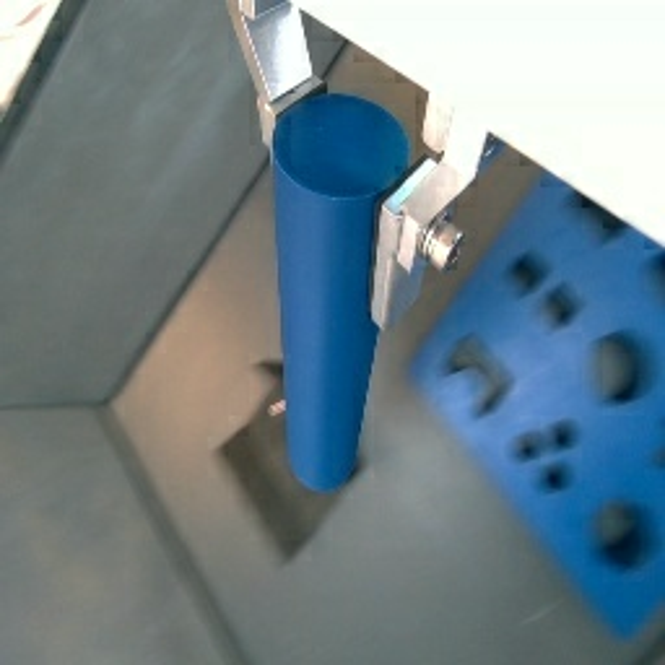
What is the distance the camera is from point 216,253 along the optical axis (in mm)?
496

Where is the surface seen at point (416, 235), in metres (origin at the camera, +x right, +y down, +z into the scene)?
(0.023, -0.018, 0.101)

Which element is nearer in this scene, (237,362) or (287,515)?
(287,515)

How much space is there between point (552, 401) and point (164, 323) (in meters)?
0.436

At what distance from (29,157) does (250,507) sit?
0.360 metres

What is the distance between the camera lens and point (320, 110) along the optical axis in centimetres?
12.8

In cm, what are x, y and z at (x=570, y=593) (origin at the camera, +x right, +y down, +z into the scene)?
(22.1, 17.7, 36.3)

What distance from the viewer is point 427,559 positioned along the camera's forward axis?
40.3 cm

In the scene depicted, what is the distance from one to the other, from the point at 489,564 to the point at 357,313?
0.333 metres

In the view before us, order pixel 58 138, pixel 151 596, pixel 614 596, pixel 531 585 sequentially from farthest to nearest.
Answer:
pixel 151 596 → pixel 58 138 → pixel 531 585 → pixel 614 596

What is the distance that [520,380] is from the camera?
339 mm

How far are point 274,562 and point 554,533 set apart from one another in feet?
0.932

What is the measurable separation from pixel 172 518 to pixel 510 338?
0.415 meters

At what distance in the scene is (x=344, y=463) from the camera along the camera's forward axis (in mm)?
205

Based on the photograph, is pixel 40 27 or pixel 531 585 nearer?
pixel 531 585

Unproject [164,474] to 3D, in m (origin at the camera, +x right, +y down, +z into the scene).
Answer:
(-0.200, 0.133, 0.506)

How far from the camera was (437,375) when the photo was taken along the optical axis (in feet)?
1.182

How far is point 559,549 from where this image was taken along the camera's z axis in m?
0.324

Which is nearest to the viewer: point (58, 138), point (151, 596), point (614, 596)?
point (614, 596)

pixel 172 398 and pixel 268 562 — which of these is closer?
pixel 268 562

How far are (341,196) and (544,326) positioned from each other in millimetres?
288

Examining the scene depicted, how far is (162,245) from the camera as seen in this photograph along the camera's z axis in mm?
480

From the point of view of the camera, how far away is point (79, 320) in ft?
1.605
